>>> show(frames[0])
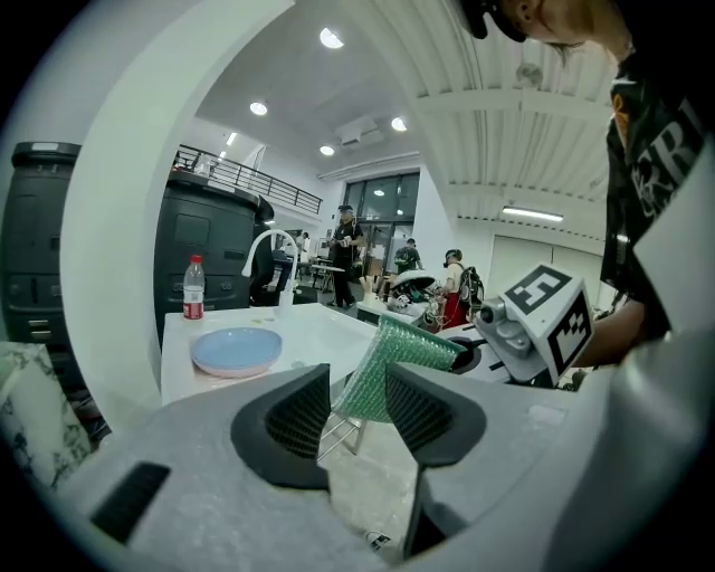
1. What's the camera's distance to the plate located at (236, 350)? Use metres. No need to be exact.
0.4 metres
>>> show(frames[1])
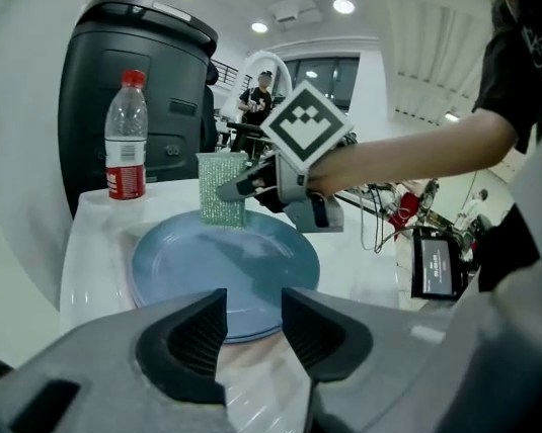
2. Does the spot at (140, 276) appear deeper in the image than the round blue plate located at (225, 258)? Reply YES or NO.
NO
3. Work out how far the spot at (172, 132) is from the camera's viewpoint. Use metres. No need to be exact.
0.4 metres
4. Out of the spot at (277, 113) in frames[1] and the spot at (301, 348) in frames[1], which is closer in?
The spot at (301, 348) in frames[1]
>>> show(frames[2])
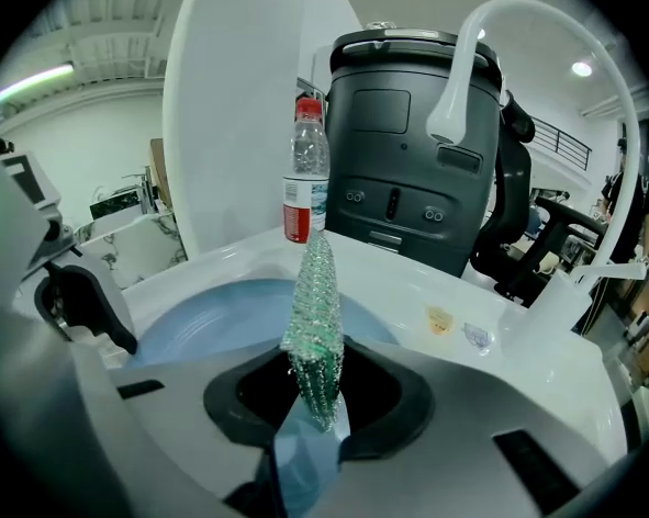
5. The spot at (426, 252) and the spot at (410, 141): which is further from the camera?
The spot at (426, 252)
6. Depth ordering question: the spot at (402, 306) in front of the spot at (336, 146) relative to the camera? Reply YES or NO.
YES
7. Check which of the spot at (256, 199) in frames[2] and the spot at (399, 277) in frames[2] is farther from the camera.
The spot at (256, 199) in frames[2]
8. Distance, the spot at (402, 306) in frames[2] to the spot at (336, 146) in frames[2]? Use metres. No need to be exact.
0.5 metres
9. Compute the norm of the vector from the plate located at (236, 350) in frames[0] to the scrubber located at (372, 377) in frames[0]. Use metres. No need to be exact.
0.5 metres
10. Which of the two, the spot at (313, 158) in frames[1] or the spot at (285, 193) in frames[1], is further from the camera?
The spot at (285, 193) in frames[1]
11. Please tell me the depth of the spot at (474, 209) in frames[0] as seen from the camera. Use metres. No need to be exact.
3.4 metres
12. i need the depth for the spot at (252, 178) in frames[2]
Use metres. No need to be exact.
0.3 metres
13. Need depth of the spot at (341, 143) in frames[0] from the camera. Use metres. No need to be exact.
4.8 metres
